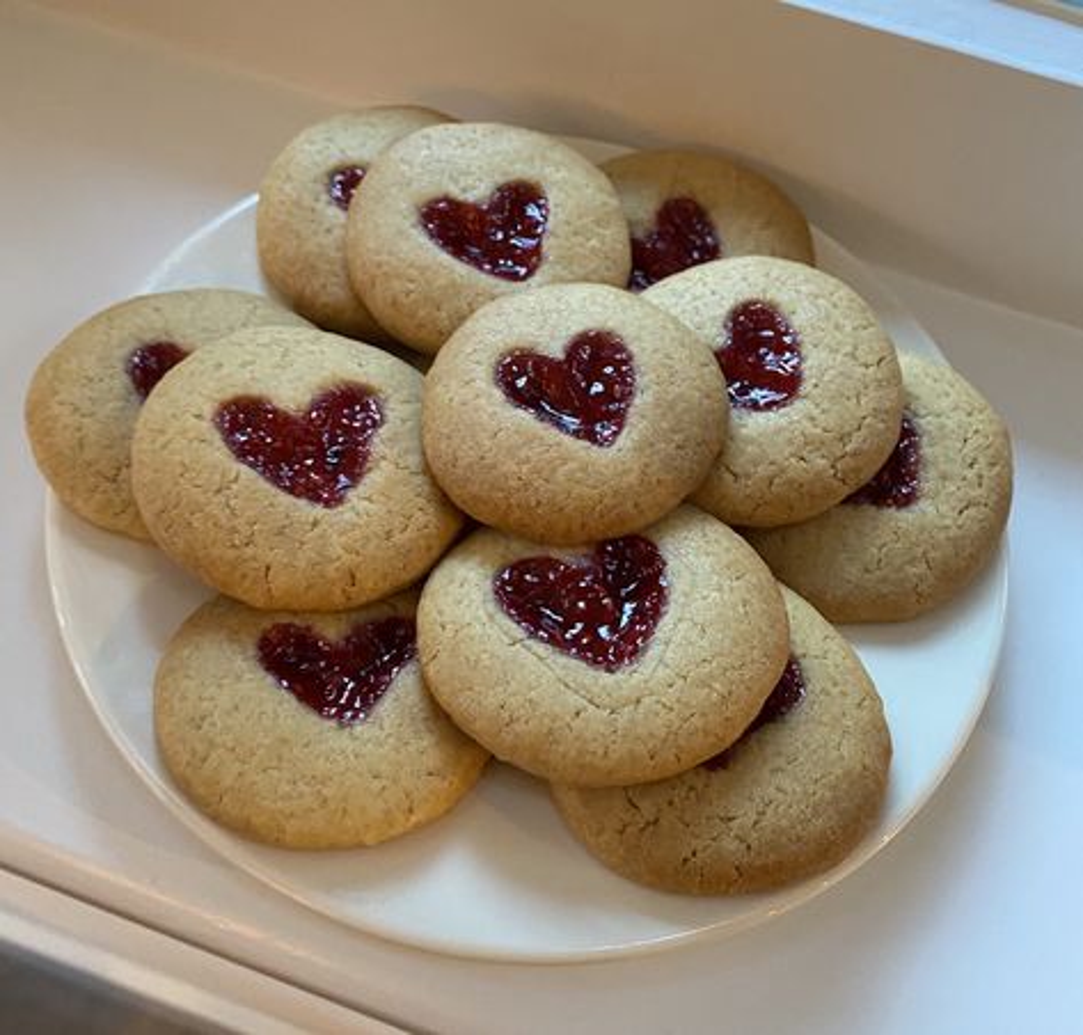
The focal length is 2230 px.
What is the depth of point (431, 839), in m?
0.41
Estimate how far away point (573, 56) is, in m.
0.49
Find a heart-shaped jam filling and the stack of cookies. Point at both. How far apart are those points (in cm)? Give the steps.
Heart-shaped jam filling: pixel (589, 601), depth ≈ 40.3 cm
Stack of cookies: pixel (571, 479), depth ≈ 40.4 cm
Gap in the image plane ≈ 2.2 cm
Depth gap = 40.4 - 40.3 = 0.1 cm
Straight-line distance = √(gap in the image plane² + depth gap²) = √(2.2² + 0.1²) = 2.2 cm
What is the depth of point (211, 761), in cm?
40.0
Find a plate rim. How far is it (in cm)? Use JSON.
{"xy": [518, 956], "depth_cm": 39.3}
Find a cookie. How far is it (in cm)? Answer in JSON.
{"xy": [605, 649], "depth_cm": 39.9}
